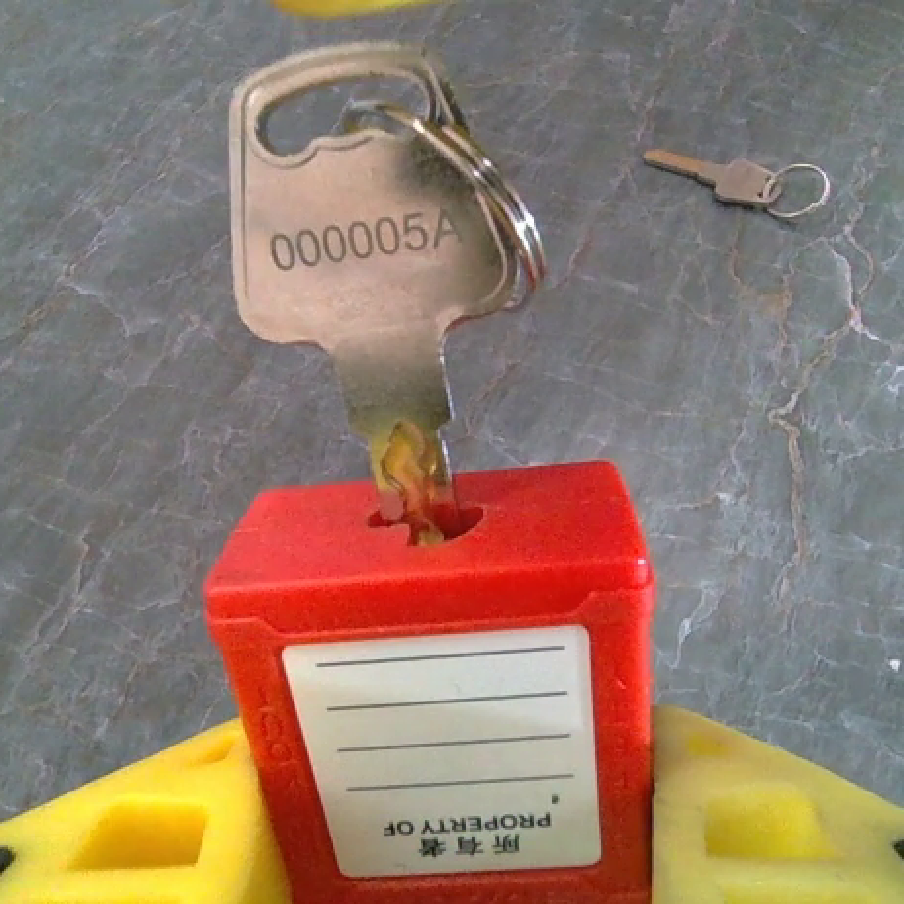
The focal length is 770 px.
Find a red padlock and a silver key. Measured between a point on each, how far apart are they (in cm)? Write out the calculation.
Red padlock: pixel (445, 699), depth: about 6.9 cm
Silver key: pixel (370, 245), depth: about 7.0 cm
Offset in the image plane: about 4.1 cm
Depth offset = 7.0 - 6.9 = 0.1 cm
Distance = sqrt(offset in the image plane^2 + depth offset^2) = sqrt(4.1^2 + 0.1^2) = 4.1 cm
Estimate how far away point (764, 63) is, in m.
0.320
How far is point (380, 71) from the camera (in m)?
0.066
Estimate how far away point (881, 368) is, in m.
0.250
